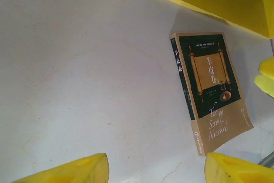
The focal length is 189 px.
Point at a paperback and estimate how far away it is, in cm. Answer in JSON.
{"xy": [211, 89], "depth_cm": 34.2}
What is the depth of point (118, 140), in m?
0.23
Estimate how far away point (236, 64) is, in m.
0.45
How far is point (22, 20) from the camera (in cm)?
18.3
